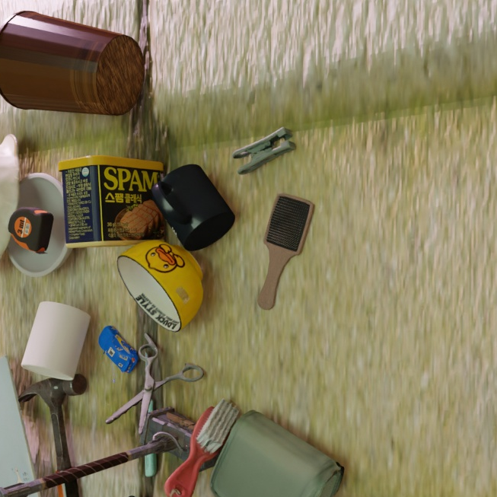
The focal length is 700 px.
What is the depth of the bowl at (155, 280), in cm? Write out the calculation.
Edge pixels: (131, 246), (189, 323)
Real span across the line of sight ≈ 11.8 cm
Span in the image = sqrt((189 - 131)^2 + (323 - 246)^2) = 96 px
Distance = focal length * real span / span in the image = 700 * 11.8 / 96 = 86.0 cm
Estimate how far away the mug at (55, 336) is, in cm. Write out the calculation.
Edge pixels: (66, 304), (46, 377)
Real span across the line of sight ≈ 10.7 cm
Span in the image = sqrt((66 - 46)^2 + (377 - 304)^2) = 76 px
Distance = focal length * real span / span in the image = 700 * 10.7 / 76 = 98.6 cm
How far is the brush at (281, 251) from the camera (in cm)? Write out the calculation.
Edge pixels: (296, 197), (263, 309)
Real span across the line of sight ≈ 13.4 cm
Span in the image = sqrt((296 - 263)^2 + (309 - 197)^2) = 117 px
Distance = focal length * real span / span in the image = 700 * 13.4 / 117 = 80.2 cm
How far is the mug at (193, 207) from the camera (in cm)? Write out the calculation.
Edge pixels: (170, 172), (216, 241)
Real span across the line of sight ≈ 9.9 cm
Span in the image = sqrt((216 - 170)^2 + (241 - 172)^2) = 83 px
Distance = focal length * real span / span in the image = 700 * 9.9 / 83 = 83.5 cm
